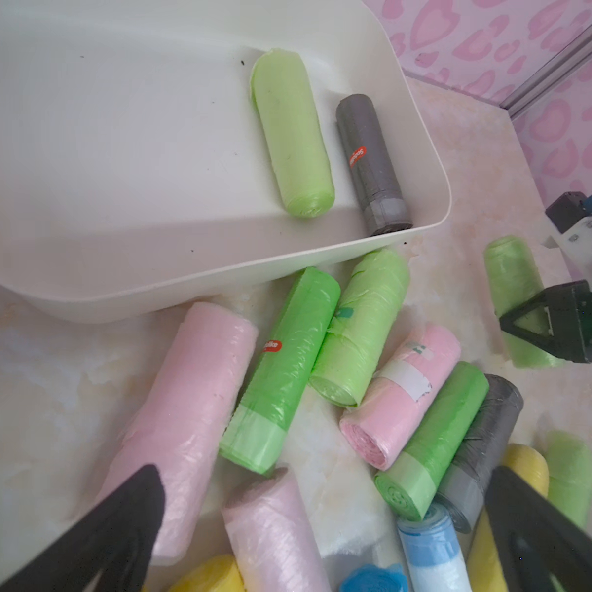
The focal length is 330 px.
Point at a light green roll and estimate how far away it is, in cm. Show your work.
Pixel: (283, 99)
Edges: (270, 50), (312, 217)
Size in the image = sqrt((312 - 270)^2 + (217 - 50)^2) = 172 px
True size ≈ 14.9 cm
Depth = focal length * true size / size in the image = 330 * 14.9 / 172 = 28.6 cm
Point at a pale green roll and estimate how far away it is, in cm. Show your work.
Pixel: (253, 438)
Edges: (241, 466), (328, 275)
Size in the image = sqrt((328 - 241)^2 + (466 - 275)^2) = 210 px
True size ≈ 14.3 cm
Depth = focal length * true size / size in the image = 330 * 14.3 / 210 = 22.5 cm
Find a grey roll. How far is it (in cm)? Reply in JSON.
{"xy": [461, 494], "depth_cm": 27.9}
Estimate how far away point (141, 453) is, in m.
0.182
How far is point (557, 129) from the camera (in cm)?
62.7
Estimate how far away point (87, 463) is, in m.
0.201
